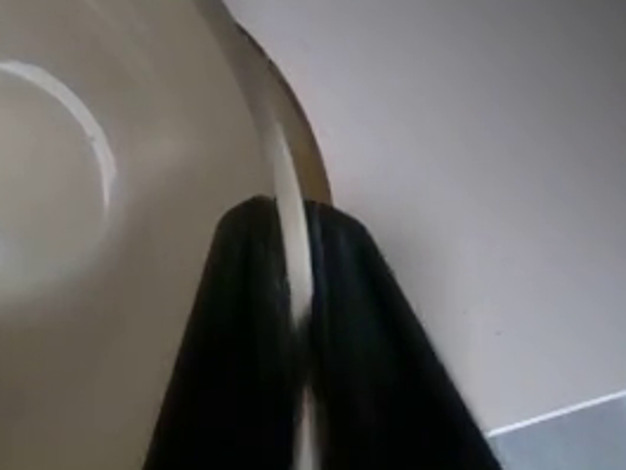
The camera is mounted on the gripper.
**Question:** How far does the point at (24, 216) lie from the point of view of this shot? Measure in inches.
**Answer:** ~6.8 in

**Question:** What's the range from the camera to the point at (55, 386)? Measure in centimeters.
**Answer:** ~16.9 cm

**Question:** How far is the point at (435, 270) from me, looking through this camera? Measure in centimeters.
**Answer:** ~16.2 cm

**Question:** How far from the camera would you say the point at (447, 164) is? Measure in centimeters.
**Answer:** ~16.5 cm

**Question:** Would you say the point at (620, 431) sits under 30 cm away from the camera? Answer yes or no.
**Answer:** no

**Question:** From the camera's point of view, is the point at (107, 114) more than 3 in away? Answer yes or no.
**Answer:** yes

